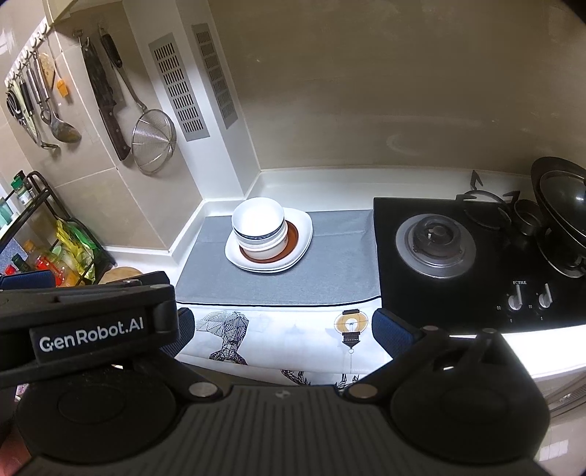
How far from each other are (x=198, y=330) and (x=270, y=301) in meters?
0.169

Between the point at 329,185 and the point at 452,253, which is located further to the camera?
the point at 329,185

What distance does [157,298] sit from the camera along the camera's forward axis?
7.8cm

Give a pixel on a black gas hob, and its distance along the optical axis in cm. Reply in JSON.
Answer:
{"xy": [458, 256], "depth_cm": 53.3}

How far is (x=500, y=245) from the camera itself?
52.6 cm

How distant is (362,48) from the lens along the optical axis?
0.528 meters

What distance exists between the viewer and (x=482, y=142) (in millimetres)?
599

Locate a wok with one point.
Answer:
(564,205)

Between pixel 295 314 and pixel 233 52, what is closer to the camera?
pixel 295 314

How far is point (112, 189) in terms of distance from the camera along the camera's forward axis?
0.559 metres

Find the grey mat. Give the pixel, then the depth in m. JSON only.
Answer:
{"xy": [330, 275], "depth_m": 0.594}

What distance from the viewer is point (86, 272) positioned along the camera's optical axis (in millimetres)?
703

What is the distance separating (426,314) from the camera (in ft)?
1.560

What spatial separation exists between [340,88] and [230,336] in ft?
2.150

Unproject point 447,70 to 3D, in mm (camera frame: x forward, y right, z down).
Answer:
(496, 416, -442)

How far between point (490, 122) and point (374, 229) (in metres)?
0.482

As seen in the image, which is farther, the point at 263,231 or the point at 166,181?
the point at 166,181

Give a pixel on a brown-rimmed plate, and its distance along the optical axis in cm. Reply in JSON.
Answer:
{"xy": [291, 242], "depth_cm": 65.2}

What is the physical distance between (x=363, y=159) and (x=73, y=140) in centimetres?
78.7

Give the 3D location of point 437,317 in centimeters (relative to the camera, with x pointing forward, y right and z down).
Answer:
(46.5, 30.3, 14.4)

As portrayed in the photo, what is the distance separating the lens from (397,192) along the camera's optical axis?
0.739 meters
